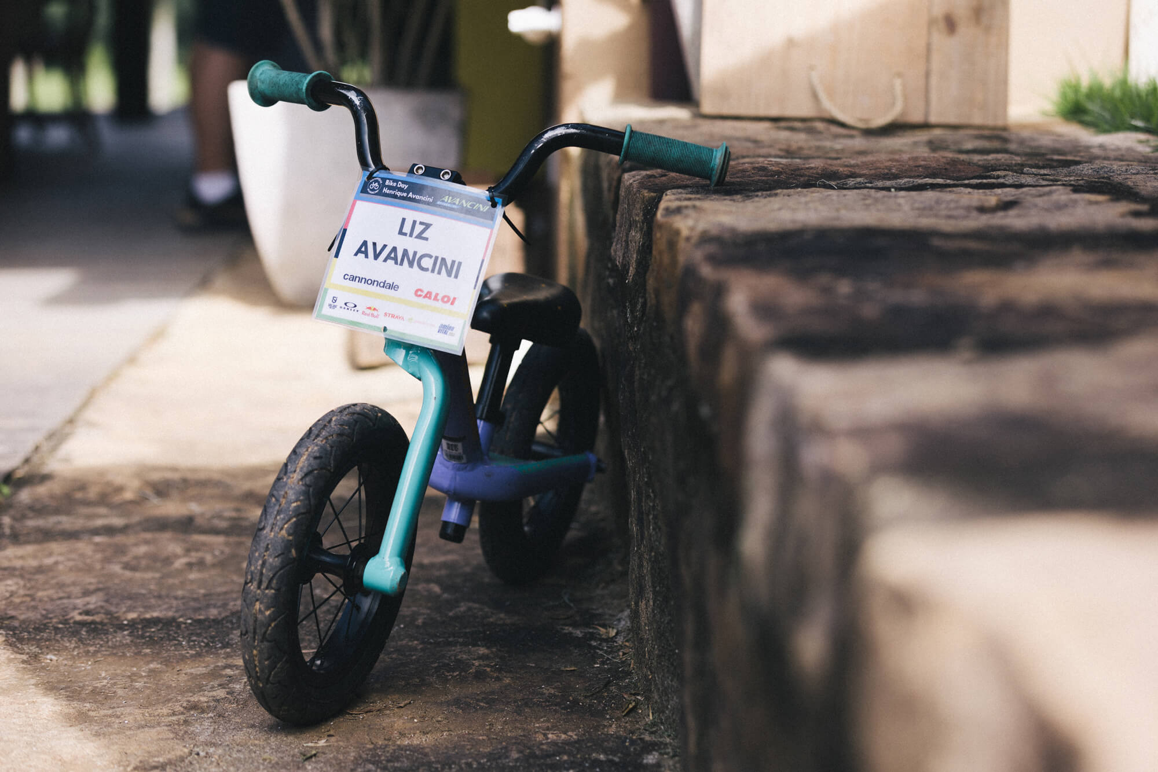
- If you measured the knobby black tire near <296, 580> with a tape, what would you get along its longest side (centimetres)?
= 28.6
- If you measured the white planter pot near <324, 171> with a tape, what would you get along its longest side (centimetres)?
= 43.3
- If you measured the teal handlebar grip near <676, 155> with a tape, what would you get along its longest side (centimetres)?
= 9.0
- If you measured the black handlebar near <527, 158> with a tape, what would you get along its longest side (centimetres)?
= 42.4
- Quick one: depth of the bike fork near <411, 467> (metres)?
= 1.490
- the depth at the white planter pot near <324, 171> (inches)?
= 116.3
